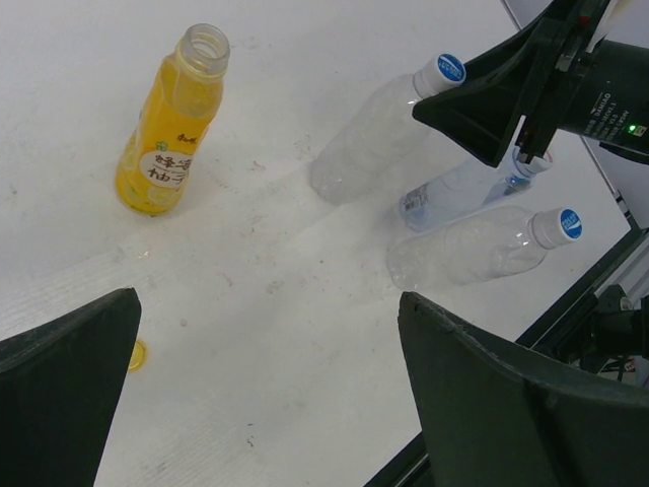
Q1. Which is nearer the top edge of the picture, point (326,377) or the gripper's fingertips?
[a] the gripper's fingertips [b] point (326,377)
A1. [a] the gripper's fingertips

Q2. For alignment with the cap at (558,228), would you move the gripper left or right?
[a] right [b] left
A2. [a] right

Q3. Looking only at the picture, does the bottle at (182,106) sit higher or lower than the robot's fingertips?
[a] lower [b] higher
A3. [b] higher

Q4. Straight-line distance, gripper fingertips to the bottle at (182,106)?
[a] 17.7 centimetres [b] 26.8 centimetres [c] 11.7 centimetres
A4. [a] 17.7 centimetres

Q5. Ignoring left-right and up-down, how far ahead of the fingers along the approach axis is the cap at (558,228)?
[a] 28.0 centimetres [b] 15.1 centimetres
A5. [b] 15.1 centimetres

